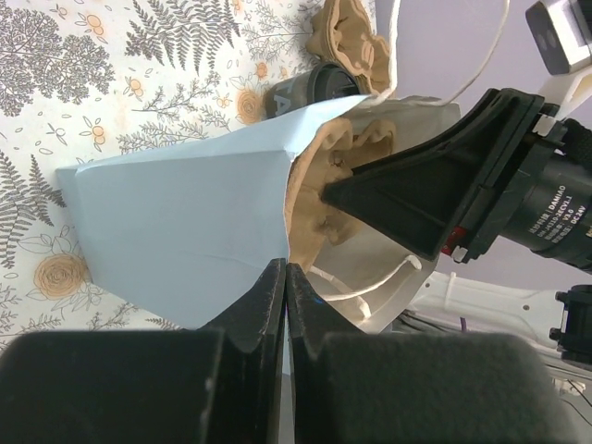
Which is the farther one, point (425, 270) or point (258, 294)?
point (425, 270)

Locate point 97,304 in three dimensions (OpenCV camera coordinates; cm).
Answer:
(-18.4, 7.7, 34.7)

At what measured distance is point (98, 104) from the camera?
0.330 m

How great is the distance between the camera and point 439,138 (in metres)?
0.220

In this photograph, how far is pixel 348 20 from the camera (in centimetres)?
54.4

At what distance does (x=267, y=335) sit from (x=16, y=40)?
338 millimetres

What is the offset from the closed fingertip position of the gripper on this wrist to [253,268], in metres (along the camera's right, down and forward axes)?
(-0.014, 0.002, 0.016)

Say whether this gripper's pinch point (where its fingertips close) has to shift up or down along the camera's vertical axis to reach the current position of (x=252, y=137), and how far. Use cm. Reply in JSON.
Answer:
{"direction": "up", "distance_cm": 5.6}

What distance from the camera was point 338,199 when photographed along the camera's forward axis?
238 mm

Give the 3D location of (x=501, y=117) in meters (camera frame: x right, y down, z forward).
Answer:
(0.107, -0.055, 0.181)

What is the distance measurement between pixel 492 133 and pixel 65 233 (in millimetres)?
336

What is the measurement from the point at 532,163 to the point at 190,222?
0.577 feet

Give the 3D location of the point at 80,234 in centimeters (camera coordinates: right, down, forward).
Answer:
(-17.9, 0.8, 30.9)

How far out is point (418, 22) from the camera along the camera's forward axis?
2.249 feet

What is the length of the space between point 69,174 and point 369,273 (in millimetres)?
248

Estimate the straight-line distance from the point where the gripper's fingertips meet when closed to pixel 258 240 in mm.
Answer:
19

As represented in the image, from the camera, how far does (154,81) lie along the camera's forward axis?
0.368 metres

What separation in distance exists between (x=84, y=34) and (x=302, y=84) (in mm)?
225

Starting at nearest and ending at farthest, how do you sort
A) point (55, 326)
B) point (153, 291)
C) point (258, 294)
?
point (258, 294), point (153, 291), point (55, 326)

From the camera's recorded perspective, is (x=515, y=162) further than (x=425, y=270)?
No

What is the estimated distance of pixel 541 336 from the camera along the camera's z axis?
1.403 feet

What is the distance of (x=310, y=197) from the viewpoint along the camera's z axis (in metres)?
0.236

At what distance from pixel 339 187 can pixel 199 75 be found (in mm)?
261

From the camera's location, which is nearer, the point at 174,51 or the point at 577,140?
the point at 577,140

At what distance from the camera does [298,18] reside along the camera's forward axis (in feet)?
1.715

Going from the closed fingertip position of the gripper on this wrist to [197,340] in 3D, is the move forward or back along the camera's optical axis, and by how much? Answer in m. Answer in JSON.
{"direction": "back", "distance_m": 0.117}

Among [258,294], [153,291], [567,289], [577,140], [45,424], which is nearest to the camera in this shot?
[45,424]
